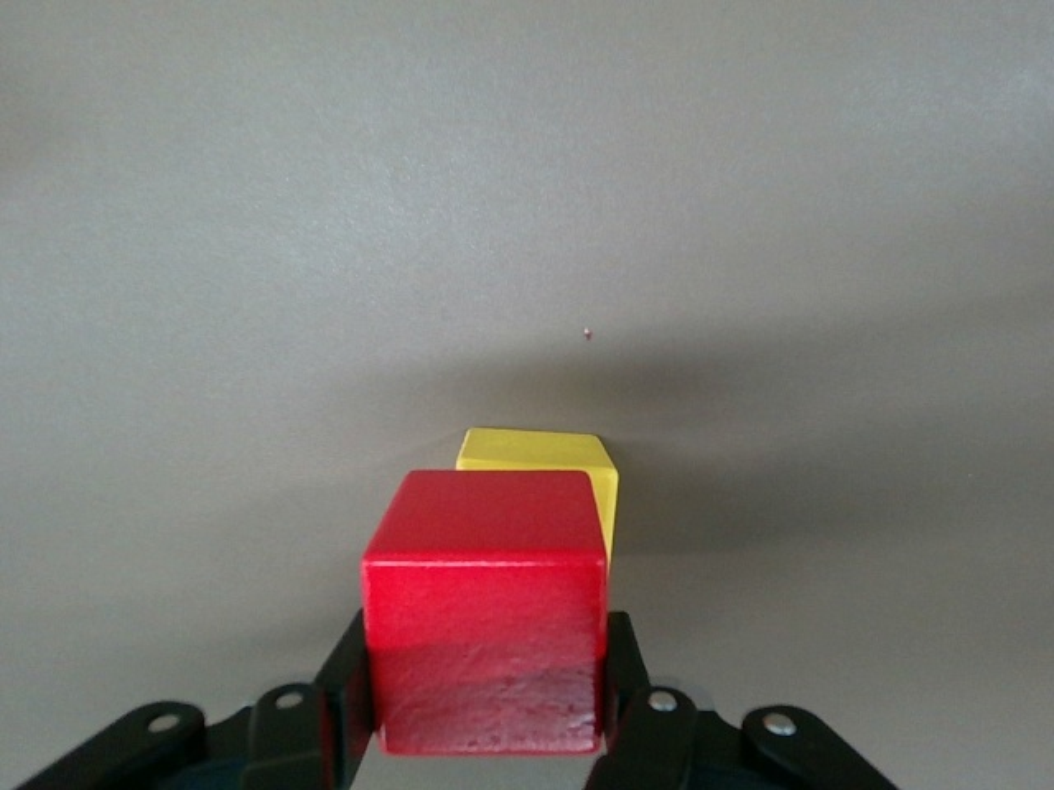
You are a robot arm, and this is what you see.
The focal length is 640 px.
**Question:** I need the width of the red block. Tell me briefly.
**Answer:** 5.0 centimeters, roughly.

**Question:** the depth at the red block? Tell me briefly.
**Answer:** Maybe 12.9 centimeters.

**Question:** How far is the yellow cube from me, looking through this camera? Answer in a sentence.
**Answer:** It's 21.6 centimeters away.

